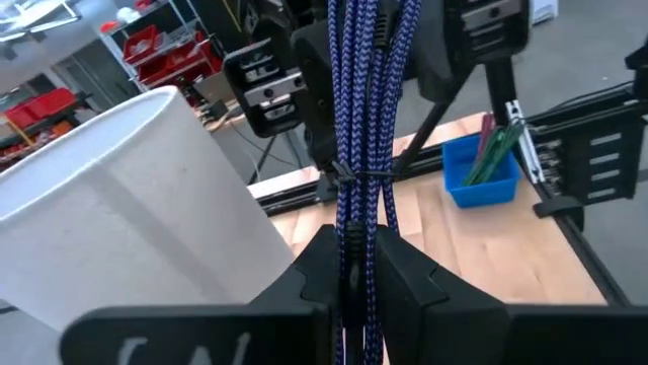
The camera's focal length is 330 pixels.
Report the depth value at the surface at (99, 196).
A. 50 cm B. 28 cm C. 90 cm D. 16 cm
D.
Camera-wise, the surface at (625, 267) or the surface at (73, 54), which is closer?
A. the surface at (625, 267) B. the surface at (73, 54)
A.
What's the spatial distance between the surface at (436, 174) and the surface at (625, 267)?
A. 105 cm B. 52 cm
A.
In this picture, how far from the camera is the surface at (436, 174)?
A. 72 cm B. 20 cm C. 38 cm D. 11 cm
A.
